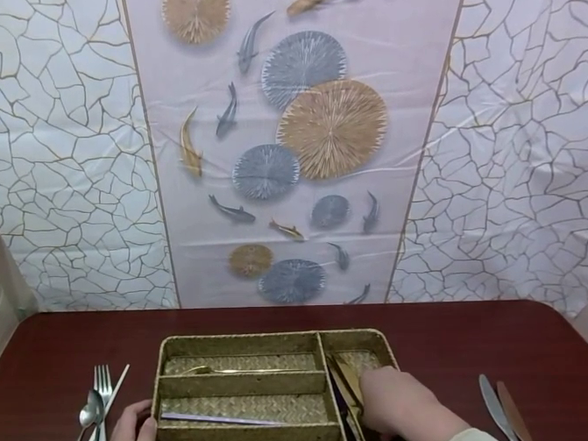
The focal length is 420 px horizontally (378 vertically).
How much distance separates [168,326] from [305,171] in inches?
16.03

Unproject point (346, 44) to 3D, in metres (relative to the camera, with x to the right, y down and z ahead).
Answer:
(0.061, -0.239, 0.550)

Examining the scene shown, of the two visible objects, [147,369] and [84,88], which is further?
[147,369]

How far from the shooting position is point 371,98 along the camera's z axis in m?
0.598

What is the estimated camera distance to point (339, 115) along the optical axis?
60.1 cm

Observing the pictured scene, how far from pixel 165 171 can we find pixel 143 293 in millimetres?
282

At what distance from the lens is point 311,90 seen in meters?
0.575

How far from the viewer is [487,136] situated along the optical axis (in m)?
0.652

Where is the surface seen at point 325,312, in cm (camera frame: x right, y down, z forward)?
(5.6, 18.9, 79.9)

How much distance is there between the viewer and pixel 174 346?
0.677 meters

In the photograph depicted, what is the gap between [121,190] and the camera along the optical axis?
615 millimetres

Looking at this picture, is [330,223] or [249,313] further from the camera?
[249,313]

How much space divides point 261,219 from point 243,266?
0.116 m

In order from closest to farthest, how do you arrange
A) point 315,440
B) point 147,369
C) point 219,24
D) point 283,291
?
1. point 219,24
2. point 315,440
3. point 147,369
4. point 283,291

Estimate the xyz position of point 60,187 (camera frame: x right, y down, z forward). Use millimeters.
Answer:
(-349, -56, 590)

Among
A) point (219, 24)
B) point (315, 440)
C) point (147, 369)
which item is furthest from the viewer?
point (147, 369)

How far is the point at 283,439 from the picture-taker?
558 millimetres

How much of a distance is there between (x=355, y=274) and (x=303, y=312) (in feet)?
0.403

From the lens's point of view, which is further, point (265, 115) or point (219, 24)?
point (265, 115)

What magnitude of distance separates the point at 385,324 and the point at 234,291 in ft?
0.898

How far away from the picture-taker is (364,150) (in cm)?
64.0

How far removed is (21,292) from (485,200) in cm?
83.1

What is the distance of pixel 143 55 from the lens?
1.679 ft
